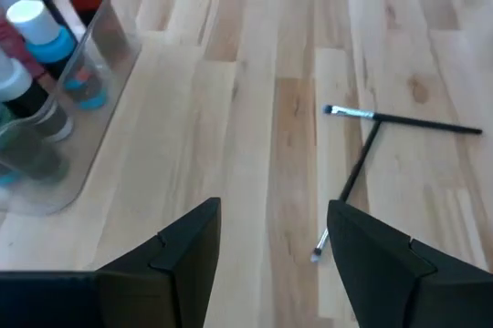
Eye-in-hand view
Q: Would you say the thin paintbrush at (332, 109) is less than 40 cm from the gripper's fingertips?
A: Yep
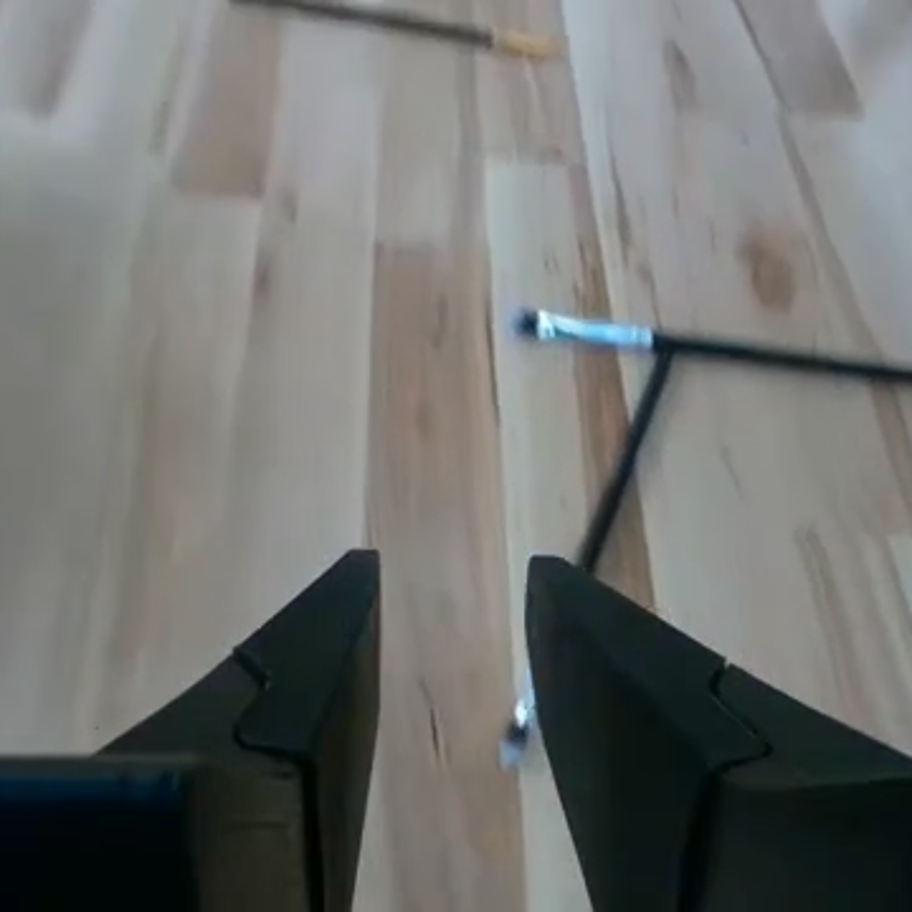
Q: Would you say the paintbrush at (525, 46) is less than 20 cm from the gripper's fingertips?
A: Nope
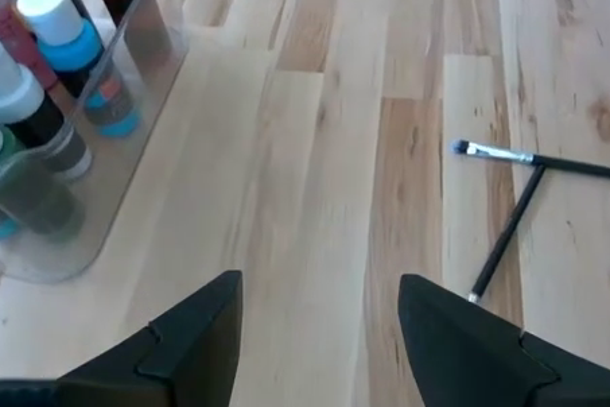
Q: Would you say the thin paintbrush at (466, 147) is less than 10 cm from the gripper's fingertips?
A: Nope
